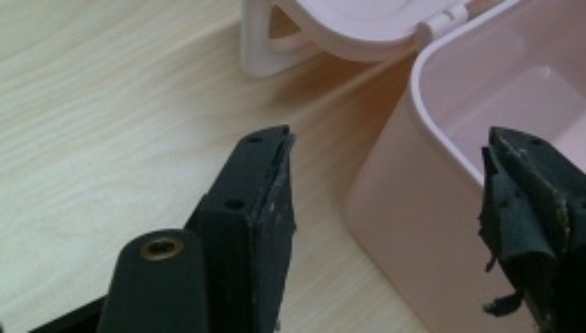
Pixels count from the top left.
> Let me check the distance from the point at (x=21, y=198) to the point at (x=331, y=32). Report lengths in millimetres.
176
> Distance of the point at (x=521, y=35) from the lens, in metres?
0.241
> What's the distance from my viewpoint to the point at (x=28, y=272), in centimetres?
24.3
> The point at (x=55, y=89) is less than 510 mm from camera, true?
yes
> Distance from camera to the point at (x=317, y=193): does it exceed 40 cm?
no
